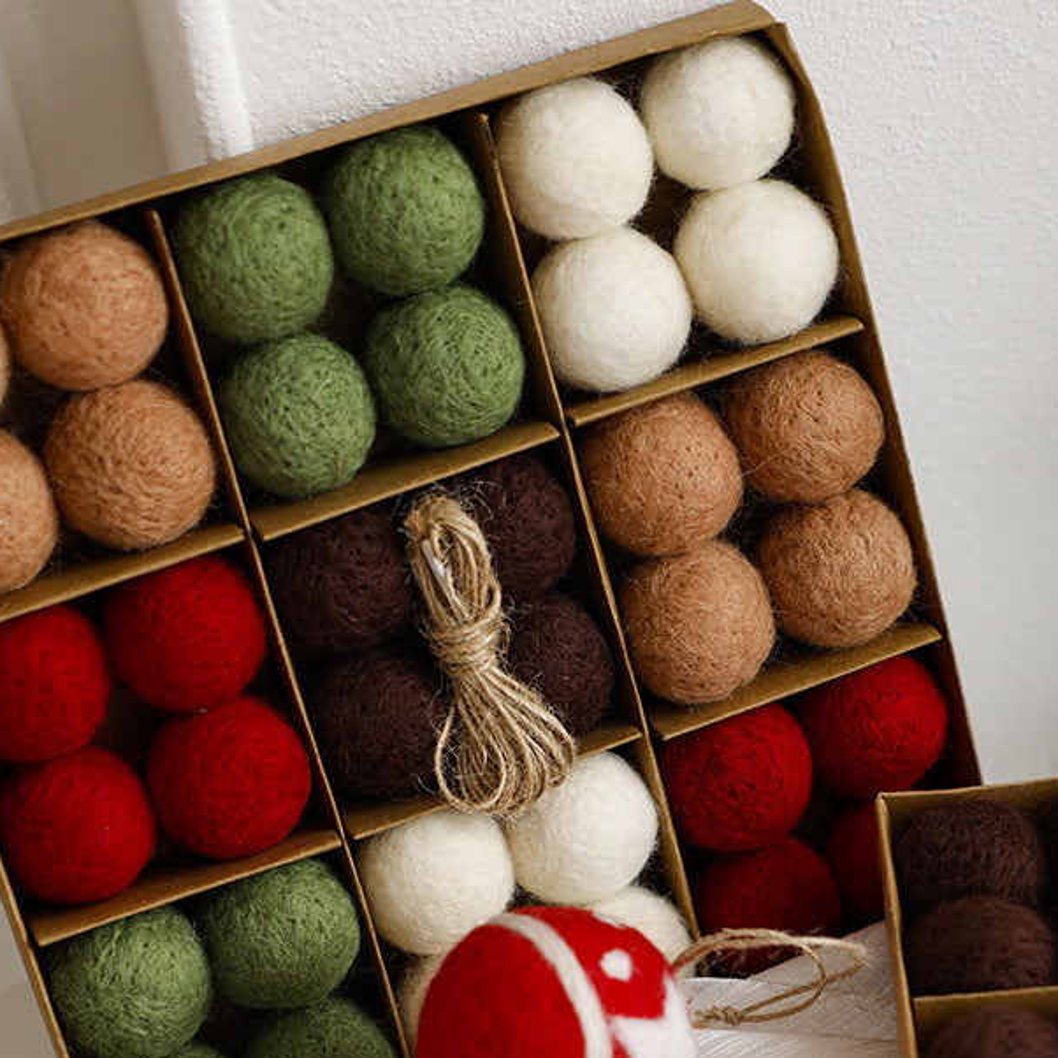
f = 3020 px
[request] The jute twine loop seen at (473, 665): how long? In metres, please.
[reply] Approximately 0.063 meters.
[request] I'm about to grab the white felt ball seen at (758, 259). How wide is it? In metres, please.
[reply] Somewhere near 0.029 meters.
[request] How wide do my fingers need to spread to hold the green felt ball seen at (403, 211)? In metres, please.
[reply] Looks like 0.030 meters.
